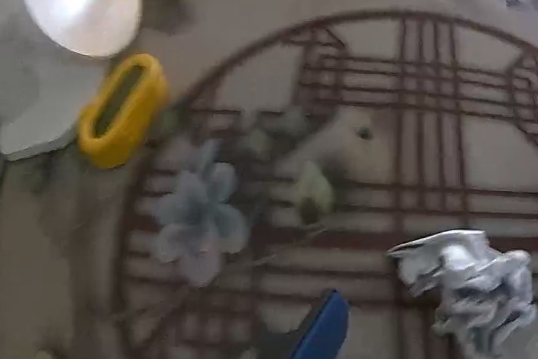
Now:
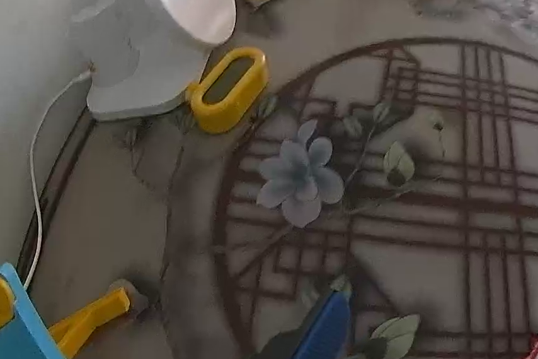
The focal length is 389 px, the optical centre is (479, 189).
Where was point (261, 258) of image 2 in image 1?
[164, 327]
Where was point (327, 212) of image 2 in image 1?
[230, 265]
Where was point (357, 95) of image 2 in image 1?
[266, 99]
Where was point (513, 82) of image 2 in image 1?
[467, 64]
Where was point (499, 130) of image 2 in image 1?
[446, 132]
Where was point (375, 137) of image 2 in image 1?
[287, 156]
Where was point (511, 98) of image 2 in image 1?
[463, 86]
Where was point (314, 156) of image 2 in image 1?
[213, 189]
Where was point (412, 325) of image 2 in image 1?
out of view
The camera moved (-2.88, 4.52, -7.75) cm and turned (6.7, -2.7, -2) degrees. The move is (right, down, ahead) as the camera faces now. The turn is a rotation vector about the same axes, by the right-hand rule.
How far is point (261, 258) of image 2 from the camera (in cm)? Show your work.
In image 1: (164, 327)
Lens distortion: too large to triangulate
Estimated depth ≈ 23.5 cm
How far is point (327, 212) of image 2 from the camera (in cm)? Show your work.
In image 1: (230, 265)
Lens distortion: too large to triangulate
Estimated depth ≈ 26.8 cm
